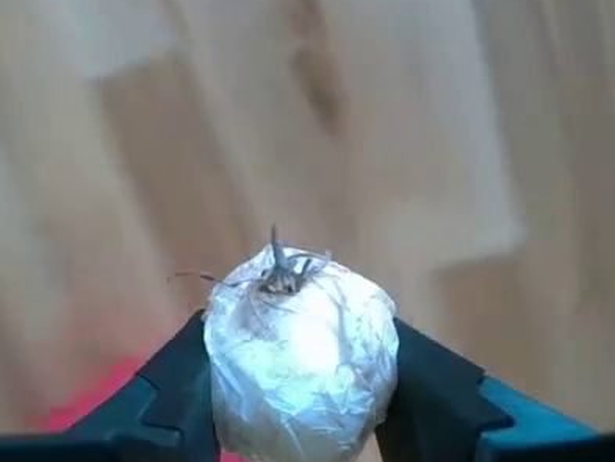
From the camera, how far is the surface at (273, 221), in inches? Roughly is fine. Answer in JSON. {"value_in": 7}
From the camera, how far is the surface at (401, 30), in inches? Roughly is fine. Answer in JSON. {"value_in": 6}
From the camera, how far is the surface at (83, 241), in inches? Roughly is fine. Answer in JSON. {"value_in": 8}
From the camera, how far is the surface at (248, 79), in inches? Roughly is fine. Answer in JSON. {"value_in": 7}
